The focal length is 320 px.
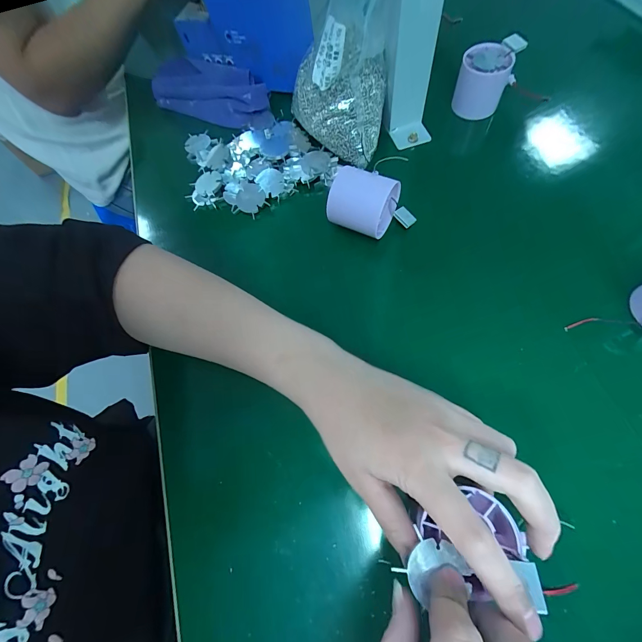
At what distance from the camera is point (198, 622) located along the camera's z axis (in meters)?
0.218

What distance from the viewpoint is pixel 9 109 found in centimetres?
51.6

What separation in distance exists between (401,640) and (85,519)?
0.239 m

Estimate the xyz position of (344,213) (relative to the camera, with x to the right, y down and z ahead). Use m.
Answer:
(0.023, -0.104, 0.312)

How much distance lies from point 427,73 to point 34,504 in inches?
19.85

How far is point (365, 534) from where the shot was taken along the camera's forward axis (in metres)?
0.228

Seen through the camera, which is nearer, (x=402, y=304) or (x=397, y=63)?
(x=397, y=63)

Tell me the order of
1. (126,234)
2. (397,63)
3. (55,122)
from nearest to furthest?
(126,234) < (397,63) < (55,122)

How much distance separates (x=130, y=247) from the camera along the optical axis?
25.7 centimetres

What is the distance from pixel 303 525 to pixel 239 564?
0.171ft

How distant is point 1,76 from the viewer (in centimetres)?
45.9

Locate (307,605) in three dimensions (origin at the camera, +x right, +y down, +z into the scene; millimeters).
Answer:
(-9, 193, 216)

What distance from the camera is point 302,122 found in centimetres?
37.4

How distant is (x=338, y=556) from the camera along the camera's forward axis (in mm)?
226

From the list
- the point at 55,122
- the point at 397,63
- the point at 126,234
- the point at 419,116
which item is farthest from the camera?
the point at 55,122

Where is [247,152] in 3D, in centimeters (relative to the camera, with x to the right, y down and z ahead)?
(-8.5, -19.5, 36.9)

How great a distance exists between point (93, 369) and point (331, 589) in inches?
15.52

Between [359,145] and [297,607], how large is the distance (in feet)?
1.340

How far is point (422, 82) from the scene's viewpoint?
335 millimetres

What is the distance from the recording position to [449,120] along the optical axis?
1.324ft

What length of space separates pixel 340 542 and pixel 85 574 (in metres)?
0.188

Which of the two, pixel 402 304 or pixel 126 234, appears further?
pixel 402 304
